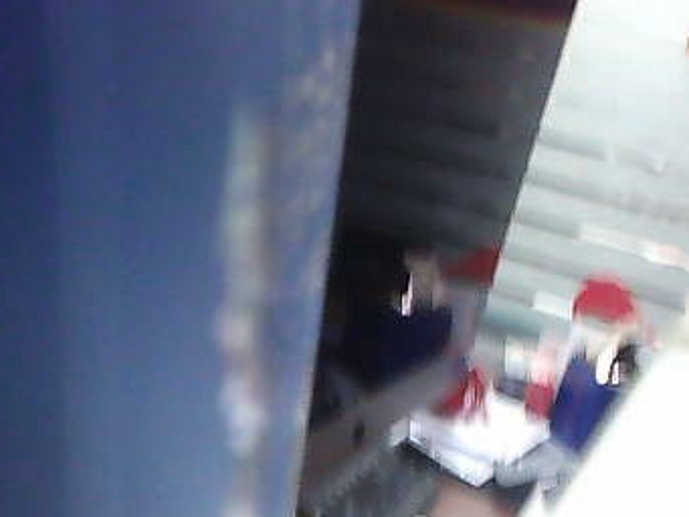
From the lens, the point at <681, 501> is about 20.8 cm away.
The distance from the camera to the point at <635, 475> is 22.4 cm.
Along the camera's viewing axis, the point at <637, 509> is 21.4 cm out.
The point at <588, 479> lies at roughly 23.5 cm from the camera.
The straight-line distance between the point at <681, 501> and the point at <588, 479> is 3.0 cm.
Between the point at <637, 509> and the point at <635, 475>, the distance is 1.2 cm.
